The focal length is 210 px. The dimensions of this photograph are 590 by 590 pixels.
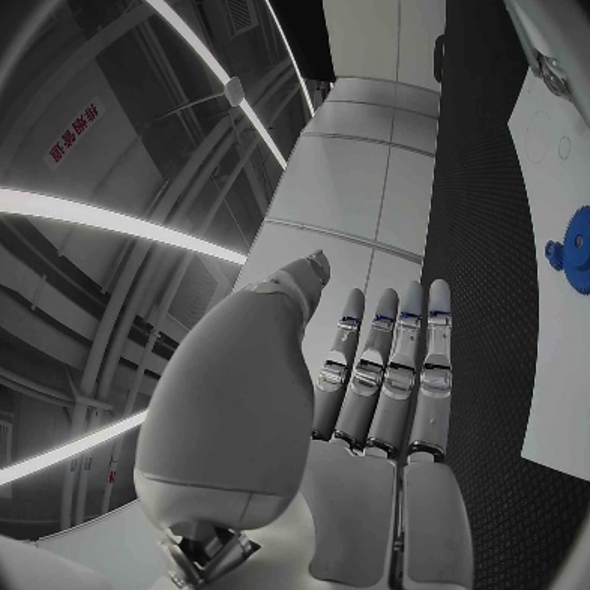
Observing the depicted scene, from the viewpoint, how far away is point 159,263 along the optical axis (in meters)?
2.074

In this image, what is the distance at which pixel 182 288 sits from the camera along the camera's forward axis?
236.6 cm

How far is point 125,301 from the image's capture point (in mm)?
1630

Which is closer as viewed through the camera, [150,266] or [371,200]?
[371,200]

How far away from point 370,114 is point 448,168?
5.781ft

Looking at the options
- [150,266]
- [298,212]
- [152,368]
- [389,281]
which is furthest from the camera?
[152,368]

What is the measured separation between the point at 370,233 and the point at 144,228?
1474 millimetres

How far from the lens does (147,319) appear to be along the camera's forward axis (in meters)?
2.019

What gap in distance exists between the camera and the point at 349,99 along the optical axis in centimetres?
185.4

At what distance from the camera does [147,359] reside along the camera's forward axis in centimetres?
175.3

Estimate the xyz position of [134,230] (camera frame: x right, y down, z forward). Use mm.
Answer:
(-1025, -358, 1047)

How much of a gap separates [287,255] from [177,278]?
144.4 centimetres

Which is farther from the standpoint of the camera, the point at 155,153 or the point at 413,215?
the point at 155,153

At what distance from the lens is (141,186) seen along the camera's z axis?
5.612 ft

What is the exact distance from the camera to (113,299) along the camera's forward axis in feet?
4.469

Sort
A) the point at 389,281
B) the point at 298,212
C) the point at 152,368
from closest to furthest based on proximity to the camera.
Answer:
the point at 389,281 < the point at 298,212 < the point at 152,368

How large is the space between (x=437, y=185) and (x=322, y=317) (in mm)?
796

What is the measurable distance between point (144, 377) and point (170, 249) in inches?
52.83

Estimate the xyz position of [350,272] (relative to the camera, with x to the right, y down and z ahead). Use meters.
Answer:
(0.331, -0.111, 1.187)

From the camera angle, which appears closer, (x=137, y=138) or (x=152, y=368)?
(x=137, y=138)

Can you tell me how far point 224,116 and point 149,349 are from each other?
2.440m

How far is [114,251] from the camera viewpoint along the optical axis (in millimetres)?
1561

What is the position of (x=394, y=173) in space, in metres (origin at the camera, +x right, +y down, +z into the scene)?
(0.740, -0.744, 1.344)
